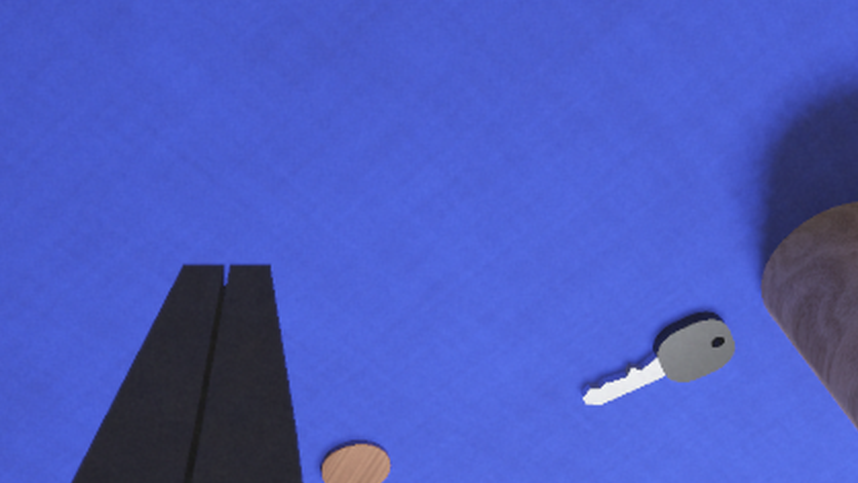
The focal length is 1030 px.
how far ahead of the gripper tips is the key along its axis
Measure in millimetres. Just the number. 112
How far must the end effector move forward until its tips are level with the coin, in millimetres? Just the number. 113
For alignment with the coin, how should the TCP move across and up or down in its own frame, in millimetres? Just the number. Count right and up as positive. (26, -106)
